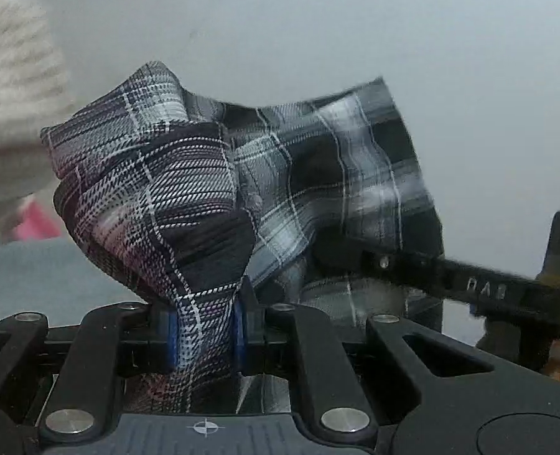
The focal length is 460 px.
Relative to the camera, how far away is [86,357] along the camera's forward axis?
8.0cm

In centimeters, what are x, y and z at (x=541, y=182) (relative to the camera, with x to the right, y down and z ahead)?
(70.4, -10.1, 110.3)

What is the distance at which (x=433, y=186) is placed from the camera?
3.740ft

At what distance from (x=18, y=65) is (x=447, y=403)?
0.33 metres

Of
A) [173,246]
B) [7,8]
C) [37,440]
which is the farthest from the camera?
[7,8]

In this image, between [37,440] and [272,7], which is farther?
[272,7]

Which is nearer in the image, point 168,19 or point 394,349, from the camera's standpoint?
point 394,349

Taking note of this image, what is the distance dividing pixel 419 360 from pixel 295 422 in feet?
0.10

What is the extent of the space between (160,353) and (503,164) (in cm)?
119.1

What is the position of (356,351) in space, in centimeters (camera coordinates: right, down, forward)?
(1.7, 2.7, 9.8)

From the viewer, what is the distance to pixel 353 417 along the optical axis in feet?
0.22

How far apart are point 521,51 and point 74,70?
4.021ft

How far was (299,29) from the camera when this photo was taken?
3.577 ft

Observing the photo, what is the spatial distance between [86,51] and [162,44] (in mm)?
231

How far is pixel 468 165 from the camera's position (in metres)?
1.12

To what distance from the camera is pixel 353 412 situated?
0.07 meters

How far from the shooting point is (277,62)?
1.11 metres

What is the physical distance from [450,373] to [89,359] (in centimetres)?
7.1

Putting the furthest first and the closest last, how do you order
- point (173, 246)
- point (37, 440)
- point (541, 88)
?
1. point (541, 88)
2. point (173, 246)
3. point (37, 440)

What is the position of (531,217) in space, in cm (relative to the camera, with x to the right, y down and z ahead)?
(67.9, -1.0, 112.5)

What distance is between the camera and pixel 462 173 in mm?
1122

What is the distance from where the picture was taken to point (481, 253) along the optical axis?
1.16m

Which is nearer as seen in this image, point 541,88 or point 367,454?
point 367,454
